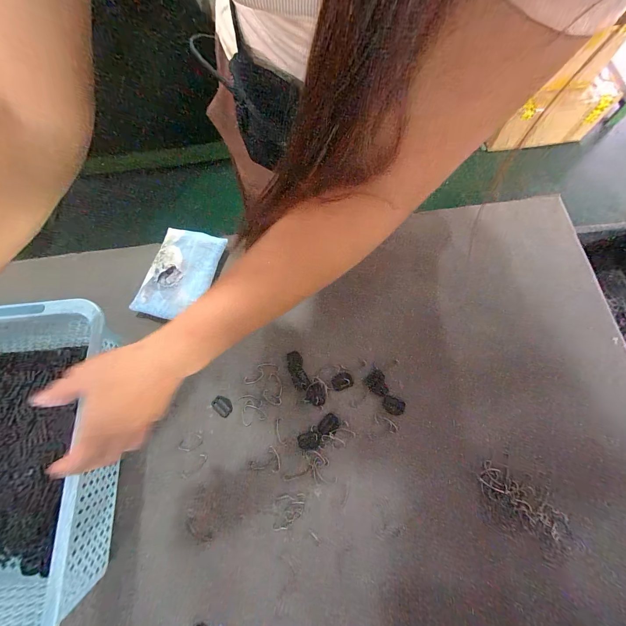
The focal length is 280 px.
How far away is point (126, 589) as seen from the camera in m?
0.370

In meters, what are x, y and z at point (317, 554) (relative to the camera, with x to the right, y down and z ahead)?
(0.006, 0.319, 0.376)

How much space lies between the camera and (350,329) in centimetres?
46.2

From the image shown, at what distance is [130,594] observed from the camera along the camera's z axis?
368 millimetres

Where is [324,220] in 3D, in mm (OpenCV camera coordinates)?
(8, -66, 203)

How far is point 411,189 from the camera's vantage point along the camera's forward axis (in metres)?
0.189

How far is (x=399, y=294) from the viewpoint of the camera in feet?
1.556

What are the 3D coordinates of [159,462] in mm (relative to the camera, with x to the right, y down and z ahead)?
(-224, 218, 416)

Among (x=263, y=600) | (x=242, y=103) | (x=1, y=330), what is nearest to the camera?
(x=242, y=103)

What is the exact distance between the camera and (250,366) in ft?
1.504

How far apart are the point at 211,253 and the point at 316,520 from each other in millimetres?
442

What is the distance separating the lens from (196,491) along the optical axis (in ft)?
1.354

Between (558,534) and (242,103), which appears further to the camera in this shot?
(558,534)

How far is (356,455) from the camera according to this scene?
41.3 cm

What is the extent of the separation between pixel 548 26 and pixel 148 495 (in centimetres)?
57.9

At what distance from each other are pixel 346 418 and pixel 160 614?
0.341 meters

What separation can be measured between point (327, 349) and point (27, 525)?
0.488 metres

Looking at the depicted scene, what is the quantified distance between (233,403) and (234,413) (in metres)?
0.015

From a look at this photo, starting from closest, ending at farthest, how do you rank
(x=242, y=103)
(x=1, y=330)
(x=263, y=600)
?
(x=242, y=103)
(x=263, y=600)
(x=1, y=330)

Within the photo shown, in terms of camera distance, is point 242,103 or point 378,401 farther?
point 378,401

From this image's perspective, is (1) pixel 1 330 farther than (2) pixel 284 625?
Yes

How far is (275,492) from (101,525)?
0.749ft

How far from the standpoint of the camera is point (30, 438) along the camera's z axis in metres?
0.441
